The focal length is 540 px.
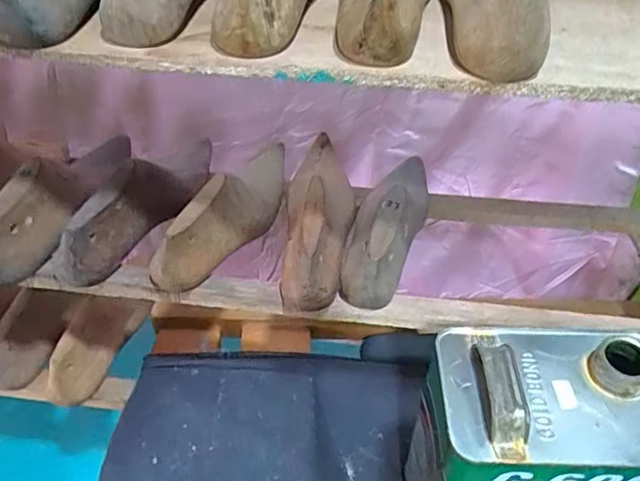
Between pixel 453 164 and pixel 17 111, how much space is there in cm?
76.6

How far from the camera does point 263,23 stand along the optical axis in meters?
0.34

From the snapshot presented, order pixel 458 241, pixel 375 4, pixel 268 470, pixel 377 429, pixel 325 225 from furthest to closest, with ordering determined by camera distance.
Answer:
1. pixel 458 241
2. pixel 377 429
3. pixel 268 470
4. pixel 325 225
5. pixel 375 4

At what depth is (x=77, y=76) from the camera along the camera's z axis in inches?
30.45

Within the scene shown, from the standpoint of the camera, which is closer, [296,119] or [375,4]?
[375,4]

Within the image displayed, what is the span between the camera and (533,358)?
40.0 cm

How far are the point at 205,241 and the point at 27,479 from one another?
22.97 inches

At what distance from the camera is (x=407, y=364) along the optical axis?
652 mm

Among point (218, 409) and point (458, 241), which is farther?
point (458, 241)

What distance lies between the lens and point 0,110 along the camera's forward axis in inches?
34.66

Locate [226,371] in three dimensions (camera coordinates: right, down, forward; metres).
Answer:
(-0.112, 0.157, 0.641)

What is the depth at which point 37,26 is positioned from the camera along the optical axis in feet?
1.15

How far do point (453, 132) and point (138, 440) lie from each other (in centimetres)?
72.2

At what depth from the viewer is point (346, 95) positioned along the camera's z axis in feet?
2.96

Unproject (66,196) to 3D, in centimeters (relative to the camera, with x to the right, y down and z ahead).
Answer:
(-26.0, -4.5, 54.9)

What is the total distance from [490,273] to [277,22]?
817mm

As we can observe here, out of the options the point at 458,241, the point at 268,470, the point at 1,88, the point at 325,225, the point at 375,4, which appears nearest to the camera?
the point at 375,4

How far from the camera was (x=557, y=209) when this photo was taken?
0.64 meters

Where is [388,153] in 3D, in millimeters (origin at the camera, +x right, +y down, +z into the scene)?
(129, -163, 1006)

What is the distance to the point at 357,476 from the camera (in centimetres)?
59.9

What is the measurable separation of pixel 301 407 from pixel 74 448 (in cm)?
44.1

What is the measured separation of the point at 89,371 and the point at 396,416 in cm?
36.6
